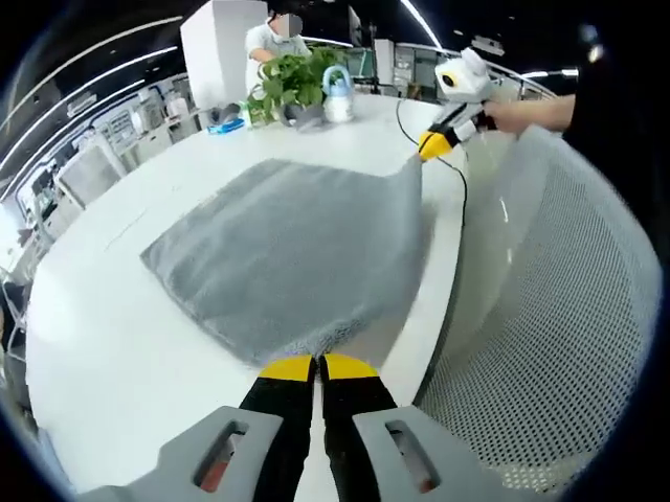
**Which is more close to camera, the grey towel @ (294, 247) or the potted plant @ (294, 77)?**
The grey towel

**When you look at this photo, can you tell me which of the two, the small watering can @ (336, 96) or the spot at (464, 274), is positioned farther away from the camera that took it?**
The small watering can @ (336, 96)

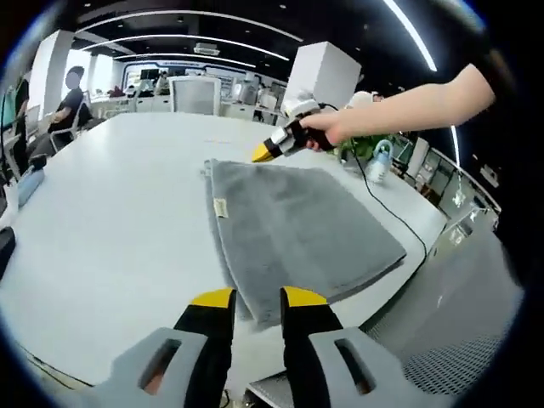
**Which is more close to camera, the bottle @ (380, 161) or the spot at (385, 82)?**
The bottle @ (380, 161)

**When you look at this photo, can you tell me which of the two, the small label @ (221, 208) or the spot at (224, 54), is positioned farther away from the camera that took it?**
The spot at (224, 54)

